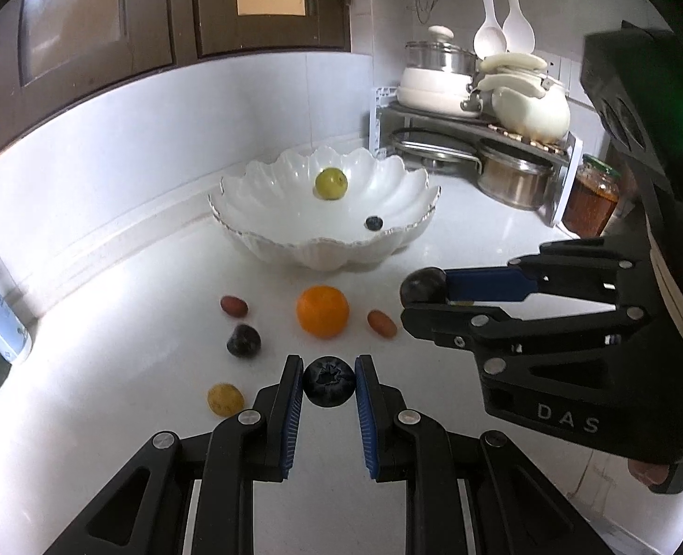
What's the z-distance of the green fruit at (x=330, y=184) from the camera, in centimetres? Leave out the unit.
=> 40.3
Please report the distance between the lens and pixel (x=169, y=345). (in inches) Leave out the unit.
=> 9.2
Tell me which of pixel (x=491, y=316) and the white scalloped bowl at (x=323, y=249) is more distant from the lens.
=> white scalloped bowl at (x=323, y=249)
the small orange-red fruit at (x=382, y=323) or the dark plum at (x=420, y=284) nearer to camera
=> dark plum
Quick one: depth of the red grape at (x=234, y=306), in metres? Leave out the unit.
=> 0.258
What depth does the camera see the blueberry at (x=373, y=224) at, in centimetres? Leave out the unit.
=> 35.3
